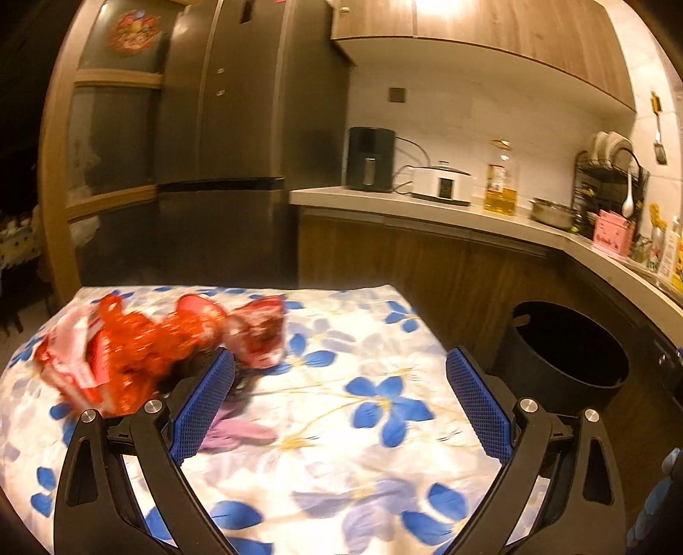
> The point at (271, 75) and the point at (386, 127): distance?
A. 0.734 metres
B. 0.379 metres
A
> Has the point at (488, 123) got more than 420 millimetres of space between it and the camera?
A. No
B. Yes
B
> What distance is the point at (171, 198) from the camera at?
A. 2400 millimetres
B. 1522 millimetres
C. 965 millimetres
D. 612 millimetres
C
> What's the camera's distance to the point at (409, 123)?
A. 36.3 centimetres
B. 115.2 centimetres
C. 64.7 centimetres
B
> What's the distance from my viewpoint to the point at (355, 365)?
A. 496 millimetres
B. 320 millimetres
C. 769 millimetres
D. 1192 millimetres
B
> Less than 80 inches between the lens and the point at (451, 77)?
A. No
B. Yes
B
